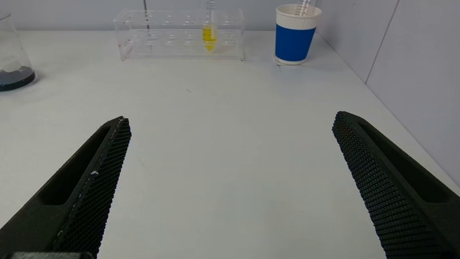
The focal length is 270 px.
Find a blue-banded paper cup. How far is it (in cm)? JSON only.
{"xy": [296, 27], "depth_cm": 45.1}
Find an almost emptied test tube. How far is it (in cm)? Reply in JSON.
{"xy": [210, 31], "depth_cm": 49.6}
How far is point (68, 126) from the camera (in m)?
0.356
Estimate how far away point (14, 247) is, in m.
0.065
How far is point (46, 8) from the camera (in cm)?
63.9
